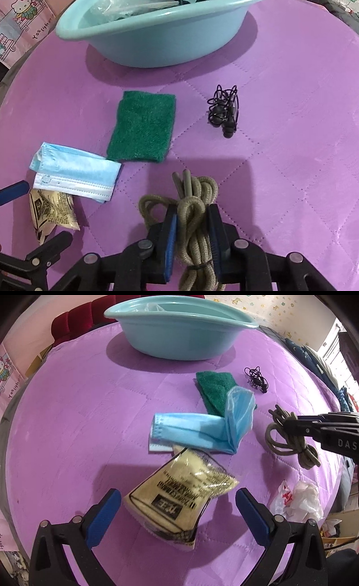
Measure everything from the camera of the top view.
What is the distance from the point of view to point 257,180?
0.468 ft

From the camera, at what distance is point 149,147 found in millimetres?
159

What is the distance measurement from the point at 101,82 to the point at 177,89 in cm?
10.8

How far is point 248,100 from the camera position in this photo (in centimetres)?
17.1

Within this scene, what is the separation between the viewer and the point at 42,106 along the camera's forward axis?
228 millimetres

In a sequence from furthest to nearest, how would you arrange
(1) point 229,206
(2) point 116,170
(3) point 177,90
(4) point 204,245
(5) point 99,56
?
(5) point 99,56
(3) point 177,90
(2) point 116,170
(1) point 229,206
(4) point 204,245

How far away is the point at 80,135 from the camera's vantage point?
0.19 m

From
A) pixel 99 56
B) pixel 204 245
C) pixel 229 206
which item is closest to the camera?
pixel 204 245

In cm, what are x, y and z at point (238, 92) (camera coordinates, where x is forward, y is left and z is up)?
(17.6, -6.0, 5.6)

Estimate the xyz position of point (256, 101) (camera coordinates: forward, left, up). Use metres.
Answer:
(0.169, -0.078, 0.047)

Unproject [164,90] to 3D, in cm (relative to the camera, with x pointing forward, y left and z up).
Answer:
(19.4, 1.7, 6.2)

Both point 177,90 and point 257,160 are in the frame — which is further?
point 177,90

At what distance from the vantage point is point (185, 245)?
107mm

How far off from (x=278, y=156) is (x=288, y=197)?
38mm

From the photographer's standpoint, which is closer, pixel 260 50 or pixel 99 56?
pixel 260 50

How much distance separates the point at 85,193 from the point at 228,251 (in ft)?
0.42

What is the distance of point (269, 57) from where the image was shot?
18.8 cm

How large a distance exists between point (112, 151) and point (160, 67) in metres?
0.12

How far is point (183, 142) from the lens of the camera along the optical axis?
168 mm

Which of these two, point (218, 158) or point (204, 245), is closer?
point (204, 245)

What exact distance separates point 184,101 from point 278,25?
0.701 feet

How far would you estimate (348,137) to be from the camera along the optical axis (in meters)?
0.13

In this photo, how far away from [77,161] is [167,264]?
11.1 cm
